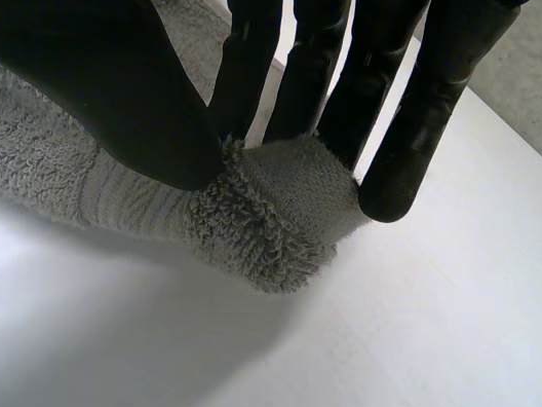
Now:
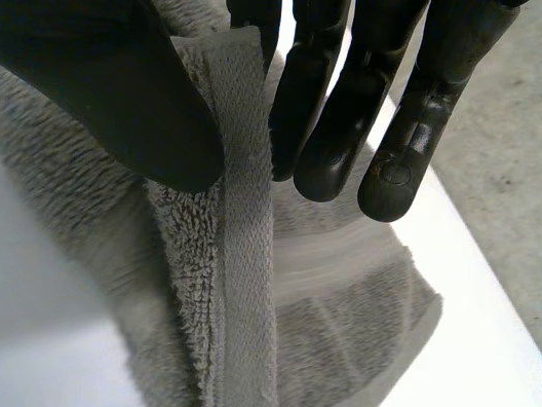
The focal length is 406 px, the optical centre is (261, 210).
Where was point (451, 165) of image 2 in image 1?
[505, 96]
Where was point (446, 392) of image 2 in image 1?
[520, 286]
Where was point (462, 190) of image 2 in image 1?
[523, 117]
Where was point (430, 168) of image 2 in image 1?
[484, 104]
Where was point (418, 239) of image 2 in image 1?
[475, 167]
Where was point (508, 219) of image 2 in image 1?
out of view
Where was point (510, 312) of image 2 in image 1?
out of view
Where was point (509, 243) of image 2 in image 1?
out of view
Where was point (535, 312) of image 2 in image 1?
out of view
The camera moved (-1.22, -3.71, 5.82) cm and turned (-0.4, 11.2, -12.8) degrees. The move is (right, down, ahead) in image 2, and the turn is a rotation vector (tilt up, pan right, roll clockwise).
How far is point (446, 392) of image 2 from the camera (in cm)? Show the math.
In image 1: (520, 286)
Lens distortion: small
With the camera's turn undone = (520, 286) rotated by (0.4, -11.2, 12.8) degrees = (400, 318)
Parallax in y = 318 - 392 = -74 px
Pixels from centre = 318 - 210 = 108 px
Depth = (focal length * move down - pixels from centre * move ahead) / parallax = (406 * (-3.71) - 108 * 5.82) / (-74) = (-1506.26 - 628.56) / (-74) = -2134.82 / (-74) = 28.8 cm
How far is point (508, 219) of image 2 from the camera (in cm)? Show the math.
In image 1: out of view, so can't triangulate
Depth by eye ≈ 57.2 cm
